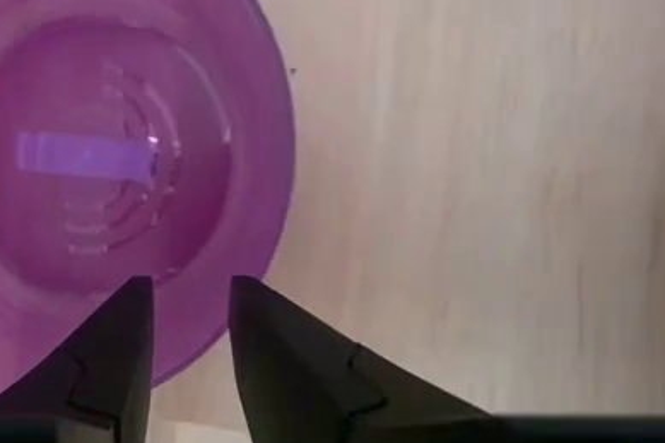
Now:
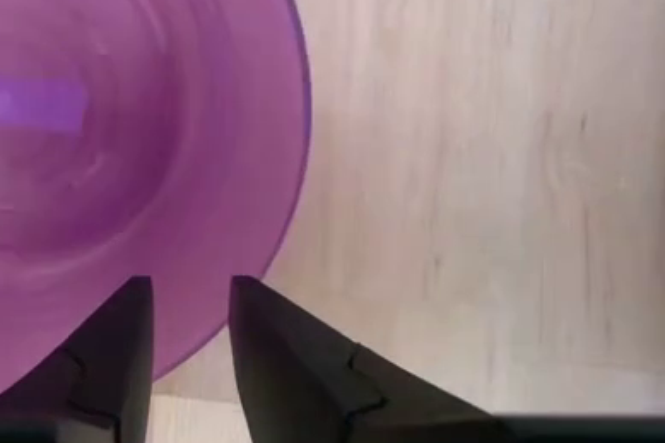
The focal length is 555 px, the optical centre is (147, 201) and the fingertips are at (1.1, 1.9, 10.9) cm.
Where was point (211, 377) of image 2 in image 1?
[231, 407]
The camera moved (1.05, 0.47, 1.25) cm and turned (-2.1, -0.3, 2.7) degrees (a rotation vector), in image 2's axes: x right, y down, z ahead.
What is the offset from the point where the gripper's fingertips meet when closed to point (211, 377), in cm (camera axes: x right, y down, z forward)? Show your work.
Same point in image 1: (231, 407)
Lens distortion: small
Without the rotation = (231, 407) rotated by (2.1, 0.3, -2.7) degrees = (242, 380)
Disparity in x = 242 - 211 = 31 px
Pixels from centre = 242 - 147 = 95 px
Depth = (focal length * move right - pixels from centre * move ahead) / disparity = (555 * 1.05 - 95 * 1.25) / 31 = (582.75 - 118.75) / 31 = 464 / 31 = 15.0 cm
Right of the camera = (x - centre x) * depth / focal length = (211 - 147) * 15.0 / 555 = 1.7 cm
Down from the camera = (y - centre y) * depth / focal length = (377 - 201) * 15.0 / 555 = 4.8 cm
Offset = (right, down, depth) - fingertips = (1.7, 4.8, 15.0) - (1.1, 1.9, 10.9) = (0.6, 2.9, 4.1) cm
Is that point where the fingertips would close? no
